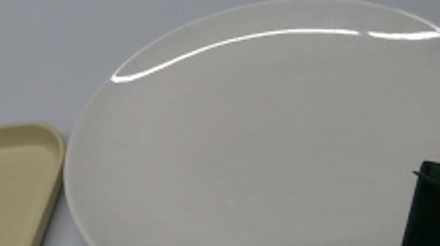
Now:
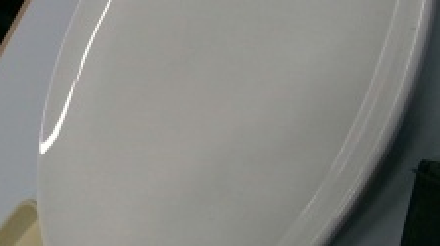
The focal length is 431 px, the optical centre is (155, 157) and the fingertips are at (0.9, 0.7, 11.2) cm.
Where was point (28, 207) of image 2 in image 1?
[44, 130]
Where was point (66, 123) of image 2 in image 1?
[148, 78]
